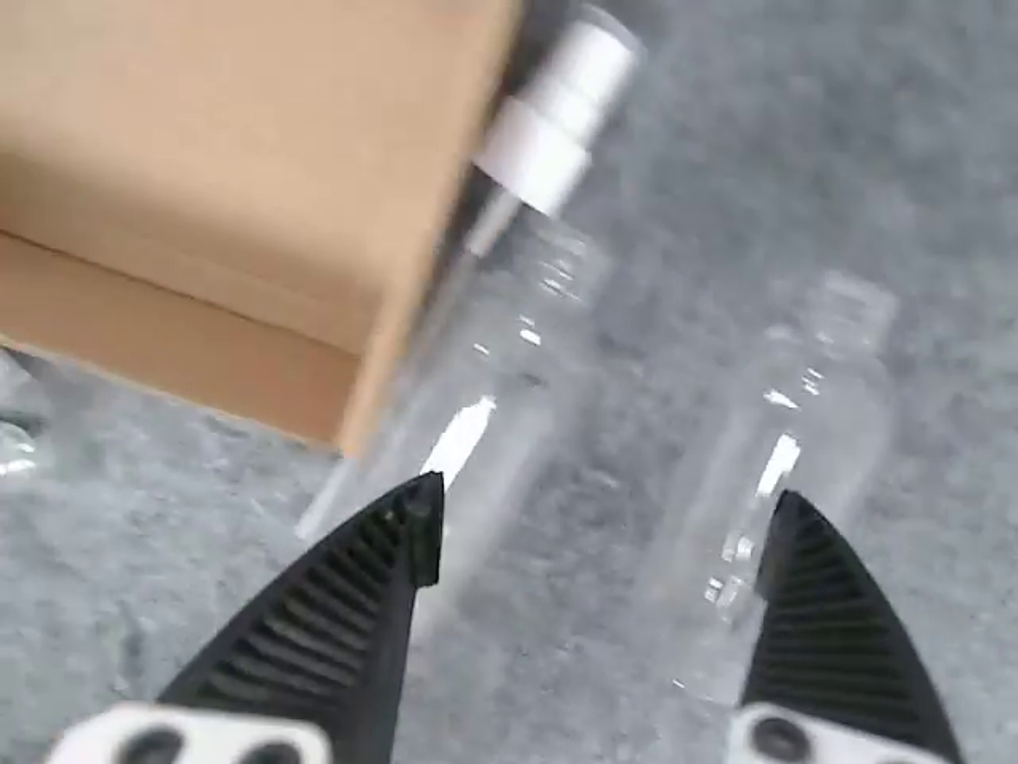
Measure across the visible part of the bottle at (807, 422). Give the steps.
Physical span: about 13.2 cm
Opposite edges: (659, 660), (888, 293)
Span in pixels = sqrt((888 - 659)^2 + (660 - 293)^2) = 433 px
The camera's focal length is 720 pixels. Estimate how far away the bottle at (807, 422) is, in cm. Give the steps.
Depth = focal length * physical span / span in pixels = 720 * 13.2 / 433 = 21.9 cm
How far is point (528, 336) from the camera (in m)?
0.194
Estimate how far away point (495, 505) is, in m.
0.213
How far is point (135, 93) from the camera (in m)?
0.173
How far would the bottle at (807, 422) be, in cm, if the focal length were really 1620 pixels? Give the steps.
Depth = focal length * physical span / span in pixels = 1620 * 13.2 / 433 = 49.4 cm
